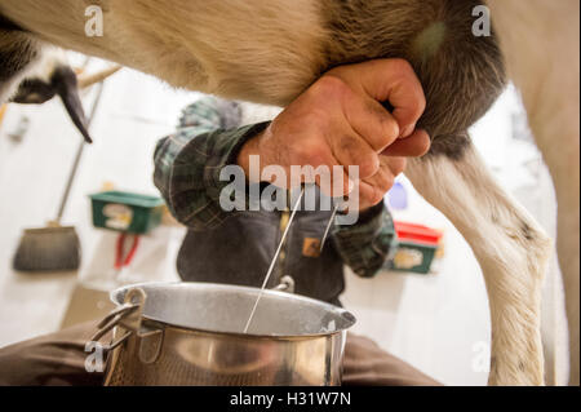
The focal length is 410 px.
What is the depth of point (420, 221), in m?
0.694
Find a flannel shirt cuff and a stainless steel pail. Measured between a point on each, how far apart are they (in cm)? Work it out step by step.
Flannel shirt cuff: at (227, 158), depth ~ 63.8 cm
Stainless steel pail: at (220, 340), depth ~ 36.6 cm
Gap in the image plane ~ 19.6 cm
Depth gap = 63.8 - 36.6 = 27.2 cm
Straight-line distance = sqrt(gap in the image plane**2 + depth gap**2) = sqrt(19.6**2 + 27.2**2) = 33.5 cm
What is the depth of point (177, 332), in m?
0.370
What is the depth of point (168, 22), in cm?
43.4
